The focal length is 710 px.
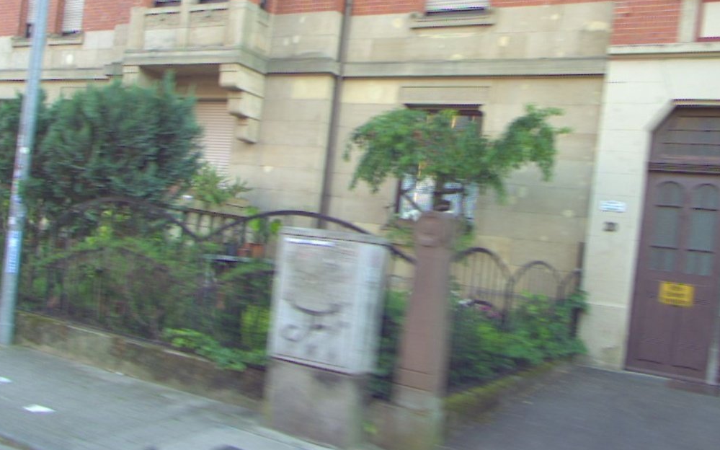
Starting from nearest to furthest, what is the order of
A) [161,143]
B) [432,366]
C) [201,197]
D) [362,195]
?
[432,366], [161,143], [201,197], [362,195]

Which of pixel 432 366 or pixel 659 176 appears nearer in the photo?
pixel 432 366

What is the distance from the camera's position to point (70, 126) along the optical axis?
7398mm

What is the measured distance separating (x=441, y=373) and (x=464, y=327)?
5.34 feet

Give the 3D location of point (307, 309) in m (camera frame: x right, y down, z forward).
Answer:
(-0.39, 0.61, 5.26)

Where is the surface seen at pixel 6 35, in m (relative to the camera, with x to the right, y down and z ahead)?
(-8.76, -4.50, 17.40)

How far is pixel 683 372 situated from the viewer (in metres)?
9.96

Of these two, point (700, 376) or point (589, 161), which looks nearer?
point (700, 376)

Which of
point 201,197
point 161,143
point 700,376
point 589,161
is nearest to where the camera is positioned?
point 161,143

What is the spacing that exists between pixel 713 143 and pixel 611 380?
11.5ft

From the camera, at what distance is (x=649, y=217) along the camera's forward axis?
10.3 metres

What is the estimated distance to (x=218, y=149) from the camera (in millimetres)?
13862

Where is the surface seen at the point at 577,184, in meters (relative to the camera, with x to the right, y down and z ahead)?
(3.22, -0.58, 10.73)

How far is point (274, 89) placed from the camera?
13.1 meters

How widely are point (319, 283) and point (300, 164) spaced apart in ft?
24.9

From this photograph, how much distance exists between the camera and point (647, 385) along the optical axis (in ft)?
30.6

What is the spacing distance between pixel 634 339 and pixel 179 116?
23.2 feet

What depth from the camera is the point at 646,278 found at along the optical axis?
1030cm

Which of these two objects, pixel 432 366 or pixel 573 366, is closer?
pixel 432 366

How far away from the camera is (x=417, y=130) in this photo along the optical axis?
9000 mm

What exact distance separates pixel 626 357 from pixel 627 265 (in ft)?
4.22

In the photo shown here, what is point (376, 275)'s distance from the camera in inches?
203

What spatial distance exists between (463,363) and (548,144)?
3.09 m
